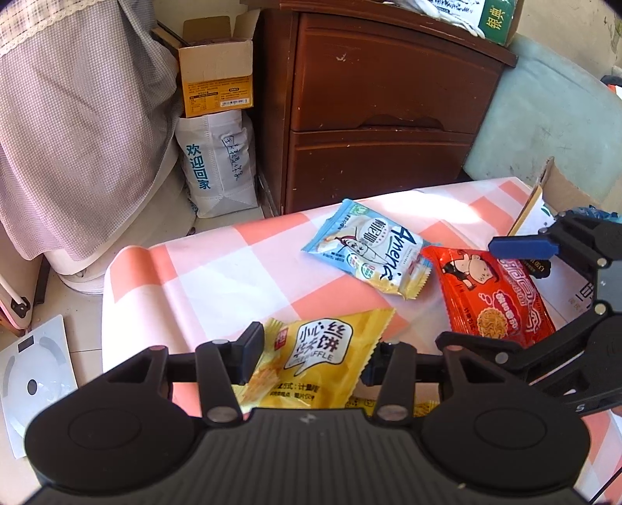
the spot at pixel (547,228) z distance from camera (centimetres):
15.5
camera-to-spot at pixel (82,127) distance (centimetres):
28.4
camera depth of the spot at pixel (441,464) (centimetres):
4.1
more distant of the spot at pixel (353,221) / the spot at pixel (419,56):
spot at pixel (419,56)
estimated depth of the spot at pixel (152,105) (centimetres):
37.3
